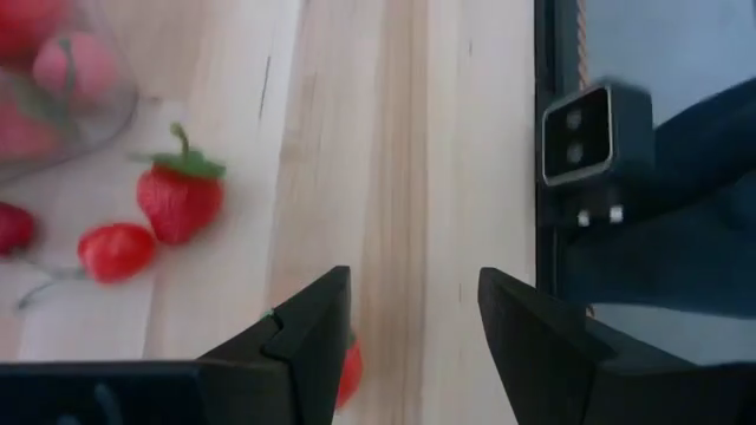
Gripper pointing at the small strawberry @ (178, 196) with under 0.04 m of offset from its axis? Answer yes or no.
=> no
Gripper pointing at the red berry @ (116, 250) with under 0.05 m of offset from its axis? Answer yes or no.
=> no
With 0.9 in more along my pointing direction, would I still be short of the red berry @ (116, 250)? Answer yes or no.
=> yes
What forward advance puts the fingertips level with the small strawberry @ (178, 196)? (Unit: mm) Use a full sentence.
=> Along where the gripper points, the separation between its tips and the small strawberry @ (178, 196) is 44 mm.
